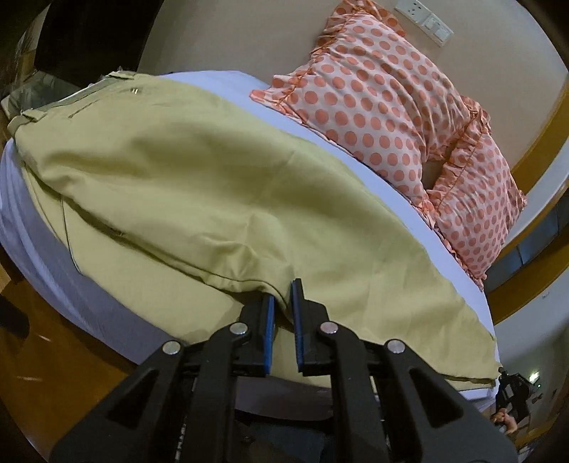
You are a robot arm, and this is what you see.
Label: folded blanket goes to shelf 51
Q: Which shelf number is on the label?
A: Shelf 51
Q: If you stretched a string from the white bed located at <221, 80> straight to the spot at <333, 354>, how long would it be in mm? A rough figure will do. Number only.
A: 461
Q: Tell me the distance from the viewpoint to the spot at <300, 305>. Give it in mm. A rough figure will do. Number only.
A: 96
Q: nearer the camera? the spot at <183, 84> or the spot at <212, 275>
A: spot at <212, 275>
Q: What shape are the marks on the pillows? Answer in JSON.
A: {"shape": "round dots"}
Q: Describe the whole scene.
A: A bed with a pale sheet is partly covered by a rumpled, beige-green blanket. Reddish pillows with a light dotted pattern rest along the far side, near the wall. Dark gripper parts show at the bottom of the view.
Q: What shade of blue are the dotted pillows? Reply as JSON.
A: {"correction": "the dotted pillows are not blue", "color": "orange-red"}
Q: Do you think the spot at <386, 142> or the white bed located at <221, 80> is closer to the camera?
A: white bed located at <221, 80>
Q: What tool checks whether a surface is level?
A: A spirit level
